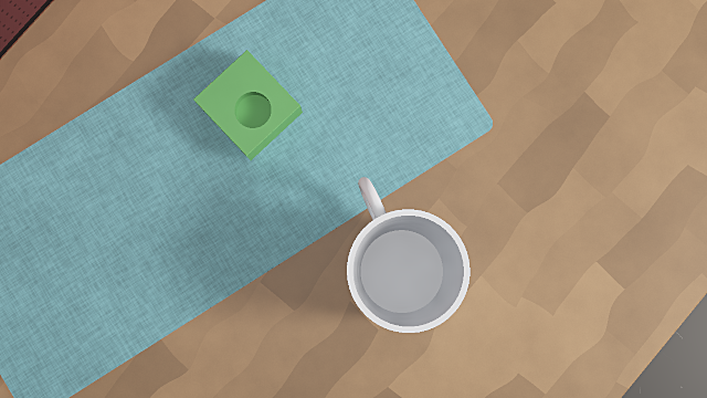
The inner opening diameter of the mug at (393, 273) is 0.09 metres.
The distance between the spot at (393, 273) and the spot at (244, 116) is 0.20 metres.
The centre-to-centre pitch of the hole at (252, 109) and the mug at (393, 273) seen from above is 0.20 metres.
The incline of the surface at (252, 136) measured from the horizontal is 0°.
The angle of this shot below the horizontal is 85°.
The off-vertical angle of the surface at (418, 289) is 90°.
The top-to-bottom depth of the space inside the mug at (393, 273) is 0.10 metres.
